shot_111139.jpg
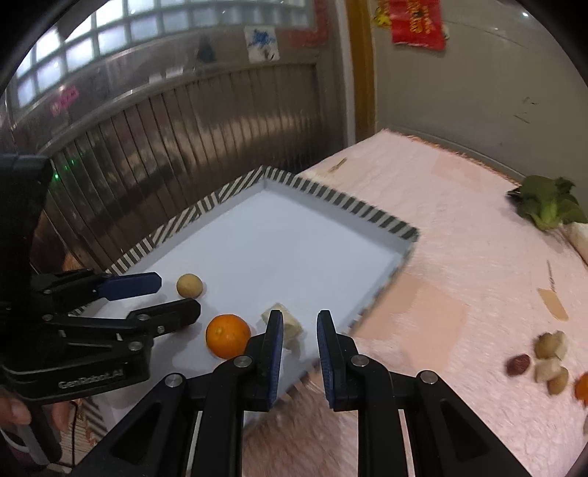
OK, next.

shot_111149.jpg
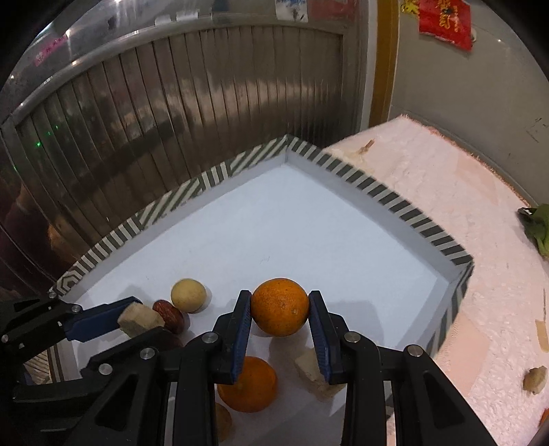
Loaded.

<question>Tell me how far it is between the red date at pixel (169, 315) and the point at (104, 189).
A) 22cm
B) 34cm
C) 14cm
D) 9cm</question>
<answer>A)</answer>
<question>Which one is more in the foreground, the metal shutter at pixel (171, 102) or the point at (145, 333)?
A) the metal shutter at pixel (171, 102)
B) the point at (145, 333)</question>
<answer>B)</answer>
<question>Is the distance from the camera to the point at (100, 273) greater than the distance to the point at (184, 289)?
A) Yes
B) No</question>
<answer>A)</answer>
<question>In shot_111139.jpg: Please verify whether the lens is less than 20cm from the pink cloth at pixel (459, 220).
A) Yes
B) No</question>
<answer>B)</answer>
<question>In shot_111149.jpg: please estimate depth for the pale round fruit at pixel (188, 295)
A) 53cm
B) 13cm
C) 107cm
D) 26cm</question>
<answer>B)</answer>
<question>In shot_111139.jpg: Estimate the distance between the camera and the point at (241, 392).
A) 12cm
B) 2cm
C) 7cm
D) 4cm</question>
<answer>C)</answer>
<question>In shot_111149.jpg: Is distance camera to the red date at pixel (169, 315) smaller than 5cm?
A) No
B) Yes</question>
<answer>A)</answer>
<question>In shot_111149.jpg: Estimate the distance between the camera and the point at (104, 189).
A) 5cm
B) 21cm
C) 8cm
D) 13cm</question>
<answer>B)</answer>
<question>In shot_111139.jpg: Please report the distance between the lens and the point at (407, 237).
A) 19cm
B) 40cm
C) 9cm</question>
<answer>A)</answer>
